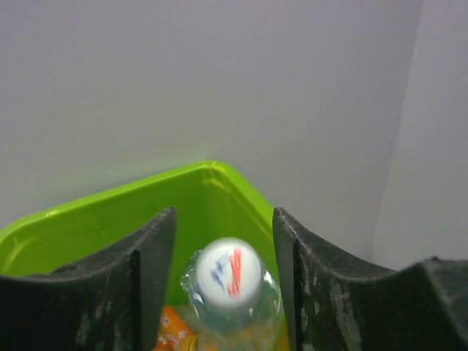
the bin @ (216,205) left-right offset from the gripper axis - 2 cm left.
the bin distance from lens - 41 cm.
